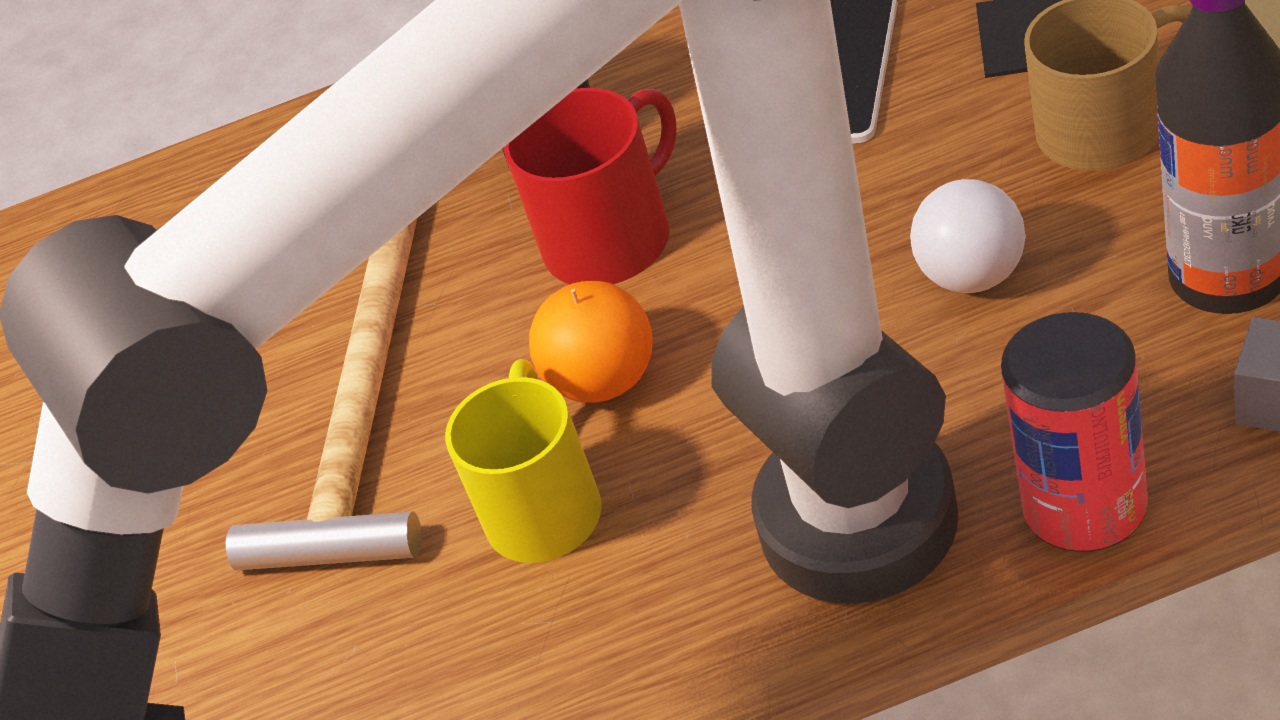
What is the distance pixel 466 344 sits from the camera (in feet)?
4.419

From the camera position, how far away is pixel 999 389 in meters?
1.225

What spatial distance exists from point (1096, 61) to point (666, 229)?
0.956 ft

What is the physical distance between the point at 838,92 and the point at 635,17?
0.122m

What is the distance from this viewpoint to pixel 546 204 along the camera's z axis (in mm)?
1310

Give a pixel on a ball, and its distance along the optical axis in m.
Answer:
(967, 236), 1.233 m

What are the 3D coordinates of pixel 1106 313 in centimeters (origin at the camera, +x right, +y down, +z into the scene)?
(27.0, -2.7, 124.6)

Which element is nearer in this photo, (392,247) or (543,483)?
(543,483)

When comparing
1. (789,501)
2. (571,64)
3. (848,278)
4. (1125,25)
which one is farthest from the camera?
(1125,25)

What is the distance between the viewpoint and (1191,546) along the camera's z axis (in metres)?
1.123

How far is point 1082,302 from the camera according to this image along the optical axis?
1.255 metres

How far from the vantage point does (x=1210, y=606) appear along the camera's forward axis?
1.838 metres

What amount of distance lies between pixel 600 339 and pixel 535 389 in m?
0.059

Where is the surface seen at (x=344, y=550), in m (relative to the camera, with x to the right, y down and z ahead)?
(-0.169, 0.109, 1.228)

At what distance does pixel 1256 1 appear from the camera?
67.61 inches

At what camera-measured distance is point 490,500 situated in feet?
3.868

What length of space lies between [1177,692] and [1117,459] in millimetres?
769

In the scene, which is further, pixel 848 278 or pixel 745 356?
pixel 745 356
